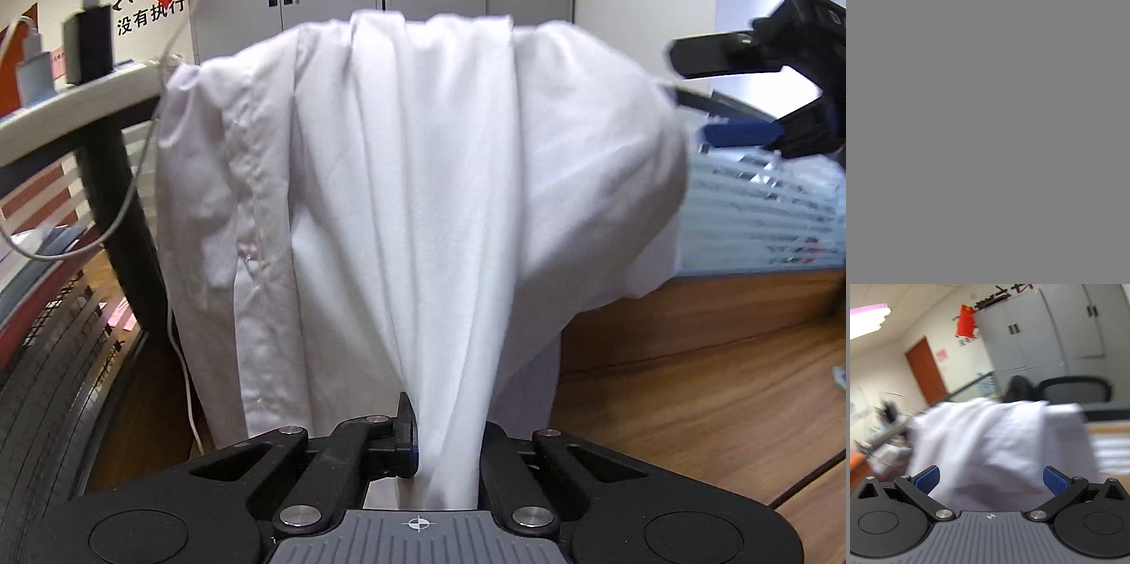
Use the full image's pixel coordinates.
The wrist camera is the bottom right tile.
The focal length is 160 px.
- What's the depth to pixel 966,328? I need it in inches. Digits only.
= 69
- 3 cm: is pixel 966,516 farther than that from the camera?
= Yep
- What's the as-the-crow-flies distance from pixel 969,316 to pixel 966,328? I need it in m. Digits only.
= 0.19
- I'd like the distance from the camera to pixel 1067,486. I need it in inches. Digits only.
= 3
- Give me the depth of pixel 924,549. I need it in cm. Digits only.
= 3
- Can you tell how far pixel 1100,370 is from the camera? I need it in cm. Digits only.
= 134
